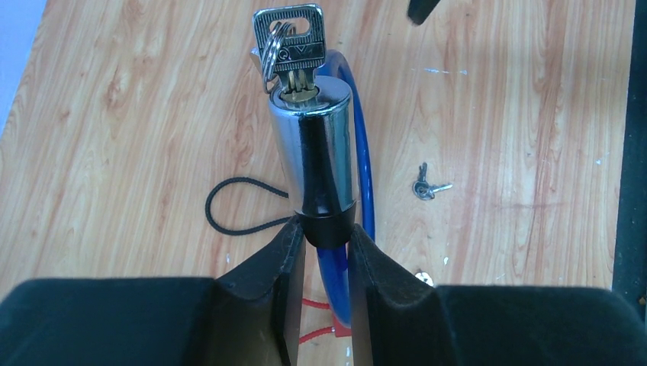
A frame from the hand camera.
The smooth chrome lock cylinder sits 9.0 cm from the camera.
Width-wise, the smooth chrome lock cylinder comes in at 2.3 cm.
